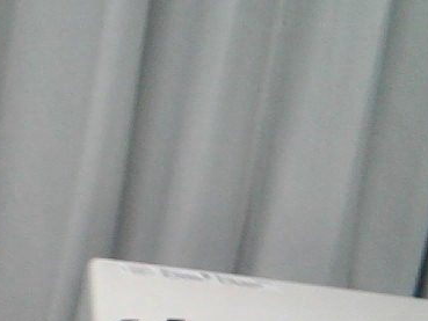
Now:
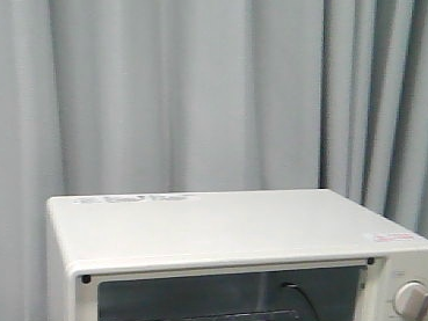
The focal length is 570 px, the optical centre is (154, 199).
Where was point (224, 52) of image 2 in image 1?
[329, 117]
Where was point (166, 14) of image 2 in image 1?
[266, 63]
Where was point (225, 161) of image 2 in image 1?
[308, 247]
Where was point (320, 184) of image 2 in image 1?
[418, 295]
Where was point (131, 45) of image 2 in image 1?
[219, 92]
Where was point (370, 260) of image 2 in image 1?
out of view
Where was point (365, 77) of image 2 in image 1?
out of view
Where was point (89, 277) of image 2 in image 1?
out of view
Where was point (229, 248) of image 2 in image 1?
out of view
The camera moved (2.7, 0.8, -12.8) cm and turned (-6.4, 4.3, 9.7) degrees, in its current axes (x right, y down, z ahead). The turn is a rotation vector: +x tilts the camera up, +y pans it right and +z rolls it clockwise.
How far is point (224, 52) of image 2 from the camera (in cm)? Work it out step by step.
In image 1: (329, 117)
Lens distortion: small
Corrected for the turn = (329, 117) rotated by (6.4, -4.3, -9.7) degrees = (265, 28)
Parallax in x = 265 - 224 = 41 px
Pixels from centre = 265 - 154 = 111 px
Depth = (focal length * move right - pixels from centre * move ahead) / parallax = (570 * 2.7 - 111 * (-12.8)) / 41 = (1539 - (-1420.8)) / 41 = 2959.8 / 41 = 72.2 cm
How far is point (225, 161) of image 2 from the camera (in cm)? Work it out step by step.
In image 1: (308, 247)
Lens distortion: small
Corrected for the turn = (308, 247) rotated by (6.4, -4.3, -9.7) degrees = (263, 161)
Parallax in x = 263 - 225 = 38 px
Pixels from centre = 263 - 154 = 109 px
Depth = (focal length * move right - pixels from centre * move ahead) / parallax = (570 * 2.7 - 109 * (-12.8)) / 38 = (1539 - (-1395.2)) / 38 = 2934.2 / 38 = 77.2 cm
